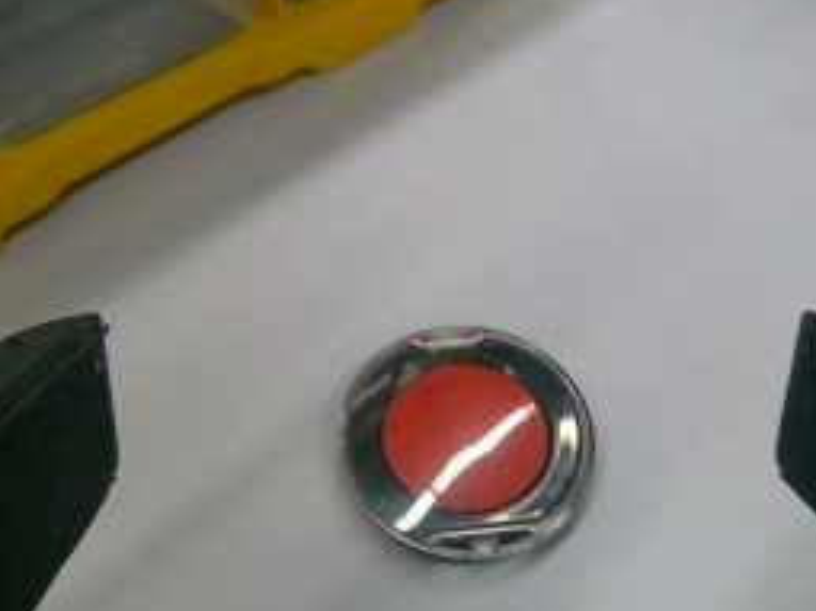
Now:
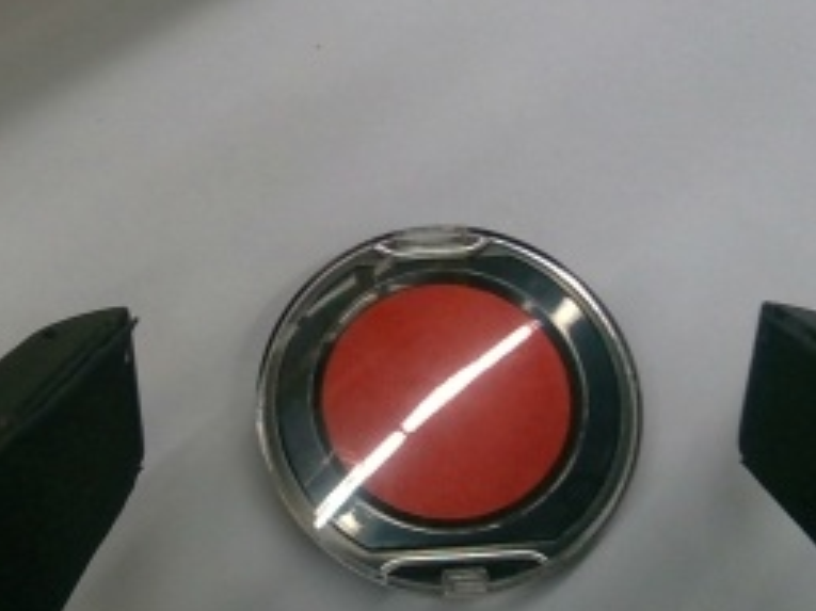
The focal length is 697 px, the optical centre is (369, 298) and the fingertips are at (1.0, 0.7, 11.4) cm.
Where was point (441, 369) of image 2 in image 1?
[462, 417]
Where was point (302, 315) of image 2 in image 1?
[366, 387]
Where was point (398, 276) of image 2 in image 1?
[429, 360]
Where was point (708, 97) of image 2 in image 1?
[634, 239]
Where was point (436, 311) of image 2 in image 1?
[457, 382]
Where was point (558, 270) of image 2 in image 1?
[536, 352]
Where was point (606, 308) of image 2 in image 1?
[568, 375]
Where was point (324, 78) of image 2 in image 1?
[368, 234]
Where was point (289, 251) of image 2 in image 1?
[355, 348]
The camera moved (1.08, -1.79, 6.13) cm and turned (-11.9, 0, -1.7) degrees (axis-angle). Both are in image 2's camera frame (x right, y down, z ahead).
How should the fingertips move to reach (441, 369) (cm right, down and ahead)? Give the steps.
Match in image 1: (462, 417)
Lens distortion: small
With the camera's turn undone = (462, 417) rotated by (11.9, 0, 1.7) degrees = (459, 274)
Shift in y = 274 - 369 = -95 px
Pixels from centre = 274 - 298 = -24 px
Depth = (focal length × move down - pixels from centre × move ahead) / shift = (697 × (-1.79) - (-24) × 6.13) / (-95) = (-1247.63 - (-147.12)) / (-95) = -1100.51 / (-95) = 11.6 cm
Right of the camera = (x - centre x) × depth / focal length = (441 - 369) × 11.6 / 697 = 1.2 cm
Down from the camera = (y - centre y) × depth / focal length = (369 - 298) × 11.6 / 697 = 1.2 cm
From the fingertips = (right, down, depth) - fingertips = (1.2, 1.2, 11.6) - (1.0, 0.7, 11.4) = (0.2, 0.5, 0.2) cm
Between the fingers? yes
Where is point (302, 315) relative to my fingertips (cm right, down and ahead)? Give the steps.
Match in image 1: (366, 387)
Lens distortion: small
With the camera's turn undone = (366, 387) rotated by (11.9, 0, 1.7) degrees = (366, 242)
Shift in y = 242 - 315 = -73 px
Pixels from centre = 242 - 298 = -56 px
Depth = (focal length × move down - pixels from centre × move ahead) / shift = (697 × (-1.79) - (-56) × 6.13) / (-73) = (-1247.63 - (-343.28)) / (-73) = -904.35 / (-73) = 12.4 cm
Right of the camera = (x - centre x) × depth / focal length = (302 - 369) × 12.4 / 697 = -1.2 cm
Down from the camera = (y - centre y) × depth / focal length = (315 - 298) × 12.4 / 697 = 0.3 cm
From the fingertips = (right, down, depth) - fingertips = (-1.2, 0.3, 12.4) - (1.0, 0.7, 11.4) = (-2.2, -0.4, 1.0) cm
Between the fingers? maybe
